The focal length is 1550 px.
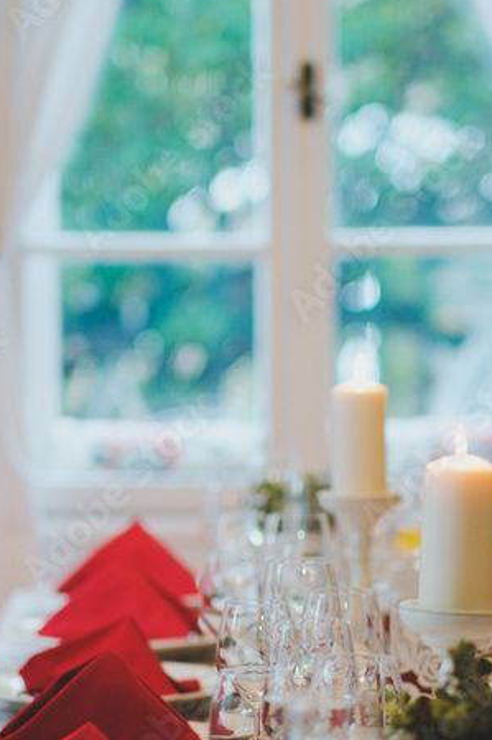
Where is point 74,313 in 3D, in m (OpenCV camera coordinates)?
(-0.40, -0.13, 3.66)

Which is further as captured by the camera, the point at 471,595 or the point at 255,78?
the point at 255,78

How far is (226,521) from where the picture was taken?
2094 millimetres

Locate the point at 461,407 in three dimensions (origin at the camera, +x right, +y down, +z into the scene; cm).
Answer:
(51, 9, 368)

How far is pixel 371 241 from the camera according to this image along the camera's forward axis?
11.8 feet

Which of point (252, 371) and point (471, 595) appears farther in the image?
point (252, 371)

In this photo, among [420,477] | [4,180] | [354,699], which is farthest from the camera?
[4,180]

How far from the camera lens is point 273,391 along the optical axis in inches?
138

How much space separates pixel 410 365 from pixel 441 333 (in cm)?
10

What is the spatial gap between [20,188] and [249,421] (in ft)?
2.48

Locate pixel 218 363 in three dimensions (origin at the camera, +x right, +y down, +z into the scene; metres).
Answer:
(-0.07, -0.01, 3.63)

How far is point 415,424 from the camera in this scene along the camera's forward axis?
3.64m

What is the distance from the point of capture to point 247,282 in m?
3.62

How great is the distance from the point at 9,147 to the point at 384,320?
950 mm

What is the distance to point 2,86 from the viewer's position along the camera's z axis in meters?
3.33

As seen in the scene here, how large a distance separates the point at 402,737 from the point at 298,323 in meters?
2.62

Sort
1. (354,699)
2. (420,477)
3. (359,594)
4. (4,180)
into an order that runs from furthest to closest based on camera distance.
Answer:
1. (4,180)
2. (420,477)
3. (359,594)
4. (354,699)

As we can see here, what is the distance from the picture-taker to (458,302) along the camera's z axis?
367 centimetres

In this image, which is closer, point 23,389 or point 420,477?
point 420,477

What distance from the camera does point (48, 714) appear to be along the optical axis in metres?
1.33

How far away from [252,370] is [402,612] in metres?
2.35

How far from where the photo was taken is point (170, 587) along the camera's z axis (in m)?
2.13

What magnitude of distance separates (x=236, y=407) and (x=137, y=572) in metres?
1.68
